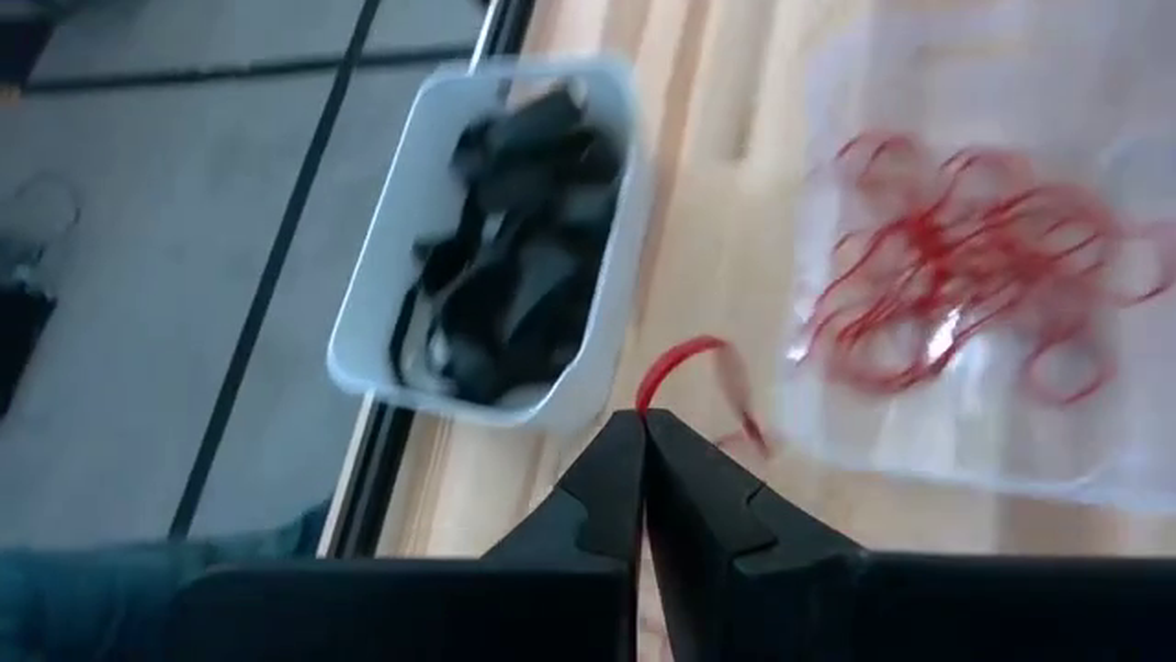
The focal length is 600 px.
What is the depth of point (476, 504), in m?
0.349
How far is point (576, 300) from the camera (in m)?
0.314
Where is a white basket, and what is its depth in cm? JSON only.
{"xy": [460, 94], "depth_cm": 35.6}
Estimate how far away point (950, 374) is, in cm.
27.9
